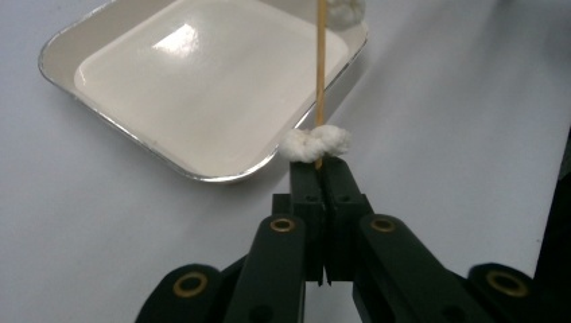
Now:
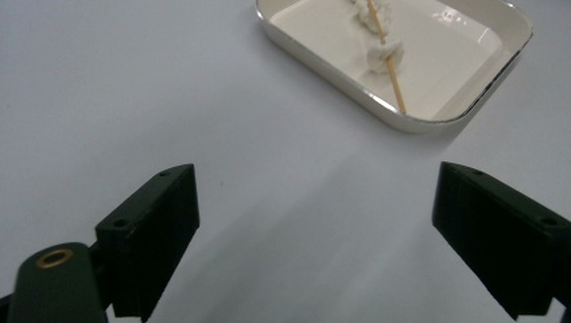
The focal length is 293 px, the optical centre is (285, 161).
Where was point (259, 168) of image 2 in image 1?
[31, 271]
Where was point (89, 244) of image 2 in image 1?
out of view
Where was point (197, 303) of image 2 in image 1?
out of view
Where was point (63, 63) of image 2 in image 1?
out of view
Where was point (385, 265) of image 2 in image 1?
out of view
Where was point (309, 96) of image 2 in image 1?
[112, 159]
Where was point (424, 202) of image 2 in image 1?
hidden
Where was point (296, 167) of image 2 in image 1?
[80, 259]
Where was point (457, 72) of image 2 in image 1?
[293, 95]
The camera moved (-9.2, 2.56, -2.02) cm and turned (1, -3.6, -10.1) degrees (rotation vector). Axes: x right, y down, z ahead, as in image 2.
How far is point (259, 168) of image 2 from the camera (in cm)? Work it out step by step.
Match in image 1: (31, 271)
Lens distortion: small
Without the rotation = (31, 271) rotated by (-1, 3.6, 10.1) degrees = (46, 228)
Parallax in x = 46 - 259 = -213 px
Pixels from centre = 46 - 285 = -239 px
Depth = (focal length × move right - pixels from centre × move ahead) / parallax = (293 × (-9.2) - (-239) × (-2.02)) / (-213) = (-2695.6 - 482.78) / (-213) = -3178.38 / (-213) = 14.9 cm
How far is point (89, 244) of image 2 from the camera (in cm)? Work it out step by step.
Match in image 1: out of view, so can't triangulate
Depth ≈ 12.1 cm
